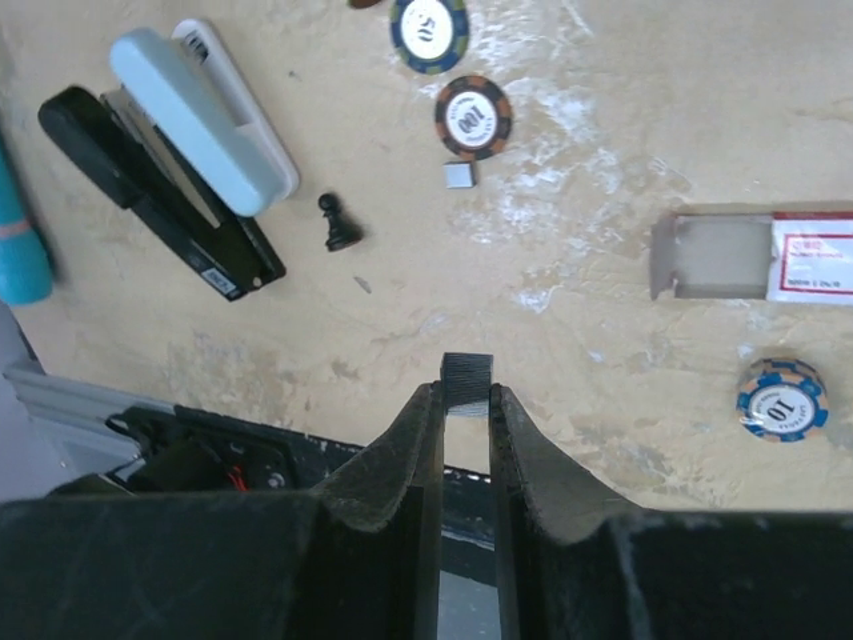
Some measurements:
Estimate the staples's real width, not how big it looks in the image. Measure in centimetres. 1.2 centimeters
